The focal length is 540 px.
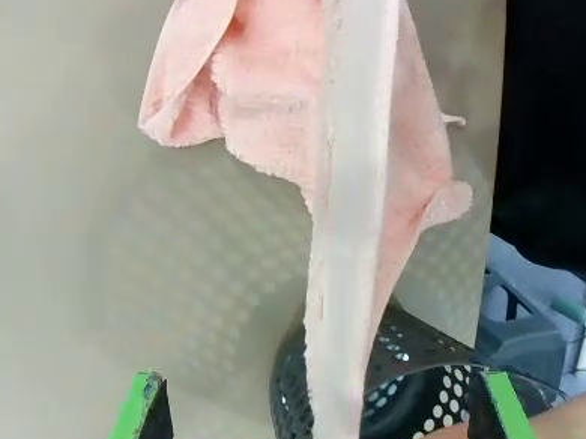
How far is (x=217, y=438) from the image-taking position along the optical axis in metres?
0.583

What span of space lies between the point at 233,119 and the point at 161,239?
142 millimetres

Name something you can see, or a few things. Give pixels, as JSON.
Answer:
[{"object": "hem", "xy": [349, 278]}]

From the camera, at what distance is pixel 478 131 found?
57.8 cm

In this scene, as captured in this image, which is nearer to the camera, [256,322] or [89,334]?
[89,334]

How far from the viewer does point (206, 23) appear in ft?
1.393

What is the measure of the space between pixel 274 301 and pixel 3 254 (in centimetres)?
28.0

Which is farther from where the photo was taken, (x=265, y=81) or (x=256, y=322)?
(x=256, y=322)

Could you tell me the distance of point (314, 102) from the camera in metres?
0.460

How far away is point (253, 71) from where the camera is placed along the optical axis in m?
0.442

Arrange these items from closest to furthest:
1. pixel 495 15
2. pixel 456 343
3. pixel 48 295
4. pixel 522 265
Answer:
pixel 456 343 → pixel 48 295 → pixel 495 15 → pixel 522 265

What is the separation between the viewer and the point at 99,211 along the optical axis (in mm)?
497

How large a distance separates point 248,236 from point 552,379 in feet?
3.980

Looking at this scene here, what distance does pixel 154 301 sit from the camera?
0.530 meters

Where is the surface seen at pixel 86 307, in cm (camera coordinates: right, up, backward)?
(-20.6, -8.6, -51.4)

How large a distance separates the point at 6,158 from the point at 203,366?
0.291m

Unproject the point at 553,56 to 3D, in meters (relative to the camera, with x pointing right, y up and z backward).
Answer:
(0.269, 0.171, -0.505)

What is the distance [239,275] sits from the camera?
54.6 centimetres
